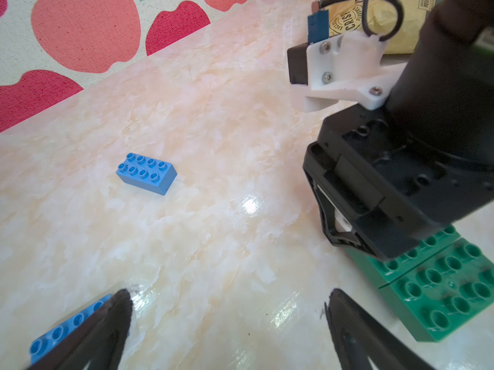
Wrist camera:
**How far does the hand need to go straight ahead to be even with the blue brick seen at (145, 172) (meters)?**
0.151 m

**What direction, left or right, puts the gripper in line with the blue brick seen at (145, 172)?**
left

